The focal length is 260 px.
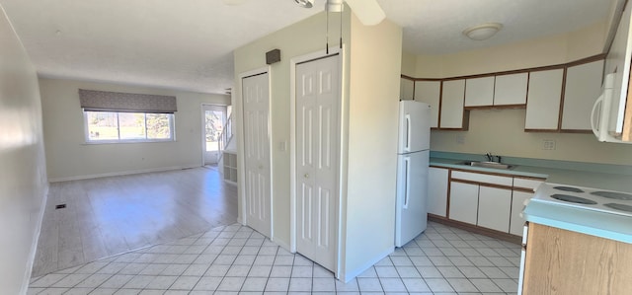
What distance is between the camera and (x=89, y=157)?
6125mm

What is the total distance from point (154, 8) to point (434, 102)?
335 cm

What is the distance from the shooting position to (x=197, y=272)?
2.35m

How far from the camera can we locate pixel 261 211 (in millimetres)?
3158

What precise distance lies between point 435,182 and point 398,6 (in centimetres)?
226

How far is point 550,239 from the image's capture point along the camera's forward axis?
54.9 inches

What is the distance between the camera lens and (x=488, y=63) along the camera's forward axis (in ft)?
10.6

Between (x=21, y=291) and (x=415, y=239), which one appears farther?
(x=415, y=239)

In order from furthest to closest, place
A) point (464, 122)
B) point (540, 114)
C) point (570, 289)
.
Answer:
point (464, 122) > point (540, 114) > point (570, 289)

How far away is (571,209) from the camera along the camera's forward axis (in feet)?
4.79

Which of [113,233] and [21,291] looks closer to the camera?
[21,291]

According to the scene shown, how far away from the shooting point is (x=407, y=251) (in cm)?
276

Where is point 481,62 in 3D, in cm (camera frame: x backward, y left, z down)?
(-327, -210, -108)

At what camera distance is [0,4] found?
81.7 inches

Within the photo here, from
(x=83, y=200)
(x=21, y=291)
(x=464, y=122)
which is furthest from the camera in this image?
(x=83, y=200)

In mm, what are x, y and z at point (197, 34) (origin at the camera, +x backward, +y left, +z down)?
(-2725, 1262, -1204)

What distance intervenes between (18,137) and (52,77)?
14.0 feet

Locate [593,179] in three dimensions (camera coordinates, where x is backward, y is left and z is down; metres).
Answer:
(-2.32, -2.51, 0.29)

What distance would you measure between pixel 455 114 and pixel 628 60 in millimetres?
2418

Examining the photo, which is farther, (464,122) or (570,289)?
(464,122)

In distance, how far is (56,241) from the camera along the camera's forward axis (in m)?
2.94

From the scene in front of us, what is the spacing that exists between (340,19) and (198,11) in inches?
47.5

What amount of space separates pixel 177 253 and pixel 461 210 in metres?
3.34
